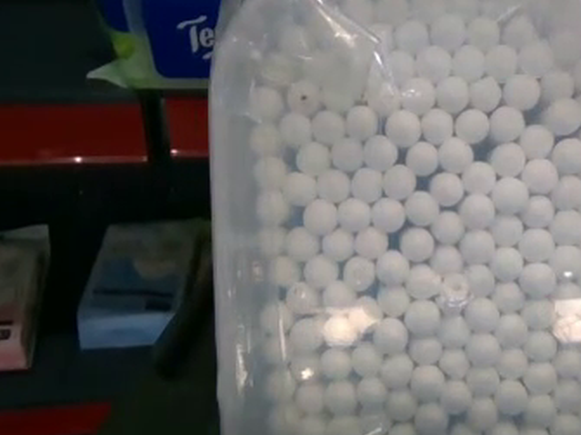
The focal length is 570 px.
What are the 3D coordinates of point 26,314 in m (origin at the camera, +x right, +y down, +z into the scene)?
(-0.311, 0.118, 0.747)

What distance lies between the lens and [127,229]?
833mm

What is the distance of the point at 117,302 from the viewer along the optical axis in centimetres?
74.7

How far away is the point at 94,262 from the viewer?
83.9 cm

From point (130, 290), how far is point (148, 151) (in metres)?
0.375

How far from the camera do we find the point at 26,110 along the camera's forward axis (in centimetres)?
41.5

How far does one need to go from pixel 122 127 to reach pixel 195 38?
8.6 centimetres

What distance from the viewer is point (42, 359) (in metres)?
0.745

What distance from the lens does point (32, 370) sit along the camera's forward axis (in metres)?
0.736

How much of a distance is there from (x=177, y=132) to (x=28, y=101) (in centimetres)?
9.5

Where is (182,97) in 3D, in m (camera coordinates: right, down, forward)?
(-0.071, -0.080, 0.409)

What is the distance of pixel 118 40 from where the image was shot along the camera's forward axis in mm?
386

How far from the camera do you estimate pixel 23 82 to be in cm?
42.3

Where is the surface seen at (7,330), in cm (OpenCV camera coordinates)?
(-32.5, 13.3, 73.0)

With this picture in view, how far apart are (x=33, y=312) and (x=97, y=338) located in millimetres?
88

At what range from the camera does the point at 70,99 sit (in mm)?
415

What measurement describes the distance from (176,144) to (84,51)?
0.106 metres

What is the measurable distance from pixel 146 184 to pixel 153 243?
86 mm
